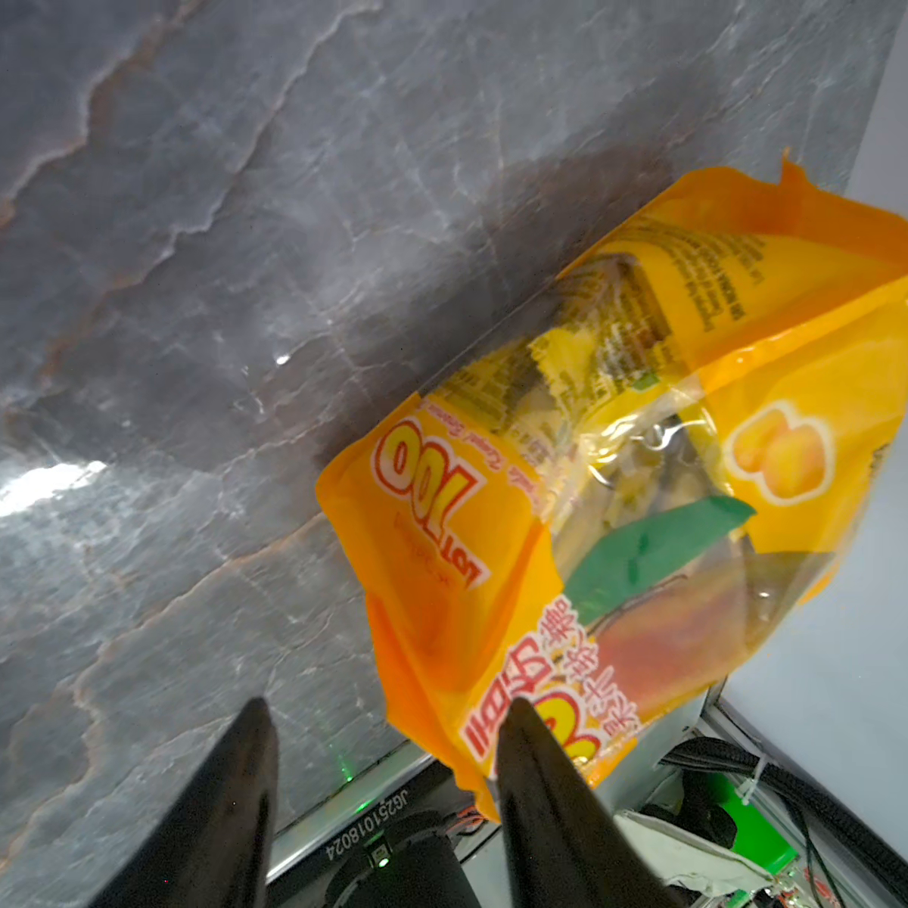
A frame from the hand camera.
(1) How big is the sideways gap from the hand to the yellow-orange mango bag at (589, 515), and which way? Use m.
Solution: 0.045 to the right
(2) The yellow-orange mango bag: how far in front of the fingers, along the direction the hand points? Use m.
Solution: 0.032
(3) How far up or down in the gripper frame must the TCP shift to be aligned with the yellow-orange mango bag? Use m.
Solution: 0.024 up
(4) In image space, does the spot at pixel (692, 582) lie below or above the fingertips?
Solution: above
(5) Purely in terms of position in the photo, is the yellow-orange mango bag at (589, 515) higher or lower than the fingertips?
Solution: higher
